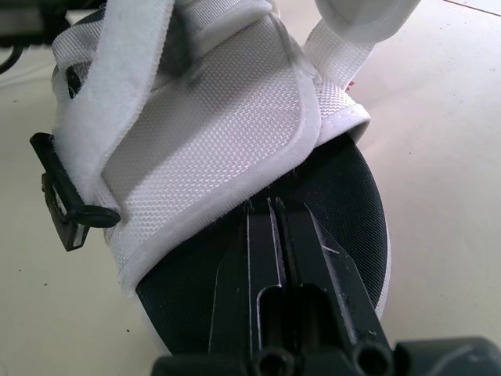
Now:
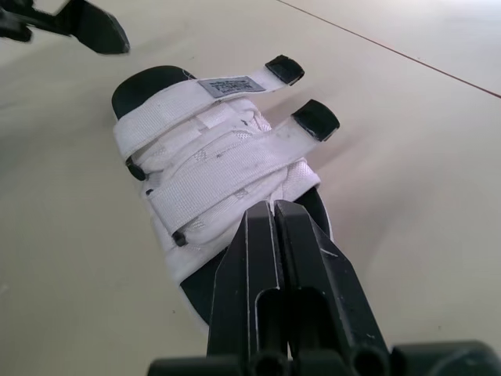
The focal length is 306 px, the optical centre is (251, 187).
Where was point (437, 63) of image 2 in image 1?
out of view
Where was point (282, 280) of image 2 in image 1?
on the gripper
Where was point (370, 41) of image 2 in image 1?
out of view
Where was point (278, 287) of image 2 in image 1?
on the gripper
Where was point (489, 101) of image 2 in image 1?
out of view
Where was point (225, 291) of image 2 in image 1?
on the gripper
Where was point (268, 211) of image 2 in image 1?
on the gripper
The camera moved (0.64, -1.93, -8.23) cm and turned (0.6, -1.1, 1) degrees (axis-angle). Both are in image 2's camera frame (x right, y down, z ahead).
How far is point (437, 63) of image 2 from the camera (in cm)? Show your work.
In image 1: out of view, so can't triangulate
Depth ≈ 26.5 cm
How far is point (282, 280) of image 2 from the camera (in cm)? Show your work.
In image 1: it moves with the camera, so can't triangulate
Depth ≈ 6.3 cm
